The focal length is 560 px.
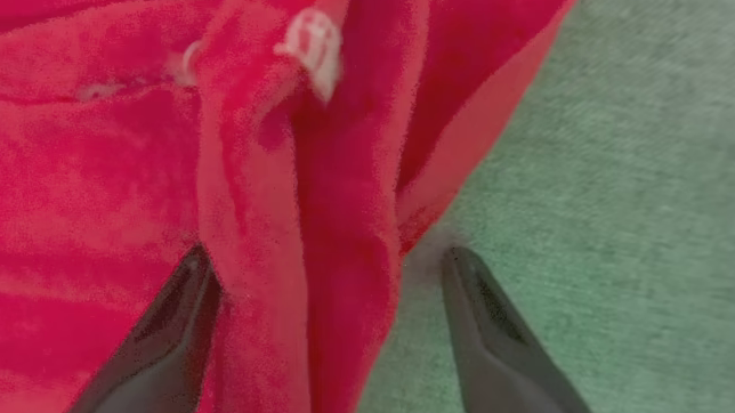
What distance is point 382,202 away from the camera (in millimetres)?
88

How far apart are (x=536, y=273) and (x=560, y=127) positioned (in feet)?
0.088

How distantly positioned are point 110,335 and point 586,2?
0.356ft

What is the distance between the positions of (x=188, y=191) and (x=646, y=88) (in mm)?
81

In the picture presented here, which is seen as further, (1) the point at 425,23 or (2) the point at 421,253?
(2) the point at 421,253

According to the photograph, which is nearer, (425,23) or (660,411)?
(425,23)

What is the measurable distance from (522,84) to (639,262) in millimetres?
40

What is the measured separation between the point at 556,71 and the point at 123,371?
0.083 meters

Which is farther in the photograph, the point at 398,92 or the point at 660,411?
the point at 660,411

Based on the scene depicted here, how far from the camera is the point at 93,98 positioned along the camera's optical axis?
0.097m

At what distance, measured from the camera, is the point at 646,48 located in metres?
0.096

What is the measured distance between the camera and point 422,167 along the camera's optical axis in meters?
0.096

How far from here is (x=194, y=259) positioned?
97 millimetres

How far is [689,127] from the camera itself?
0.322 feet

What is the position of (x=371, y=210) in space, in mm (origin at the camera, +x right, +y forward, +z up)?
(0, 89, -1)

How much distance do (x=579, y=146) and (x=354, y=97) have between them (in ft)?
0.135

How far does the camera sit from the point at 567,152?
100 mm

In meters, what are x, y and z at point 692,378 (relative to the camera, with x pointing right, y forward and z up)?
(0.061, 0.109, -0.032)

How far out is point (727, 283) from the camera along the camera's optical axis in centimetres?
10.4

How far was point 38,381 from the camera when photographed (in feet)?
0.367

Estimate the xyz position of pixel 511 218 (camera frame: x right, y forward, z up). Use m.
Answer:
(0.026, 0.104, -0.002)
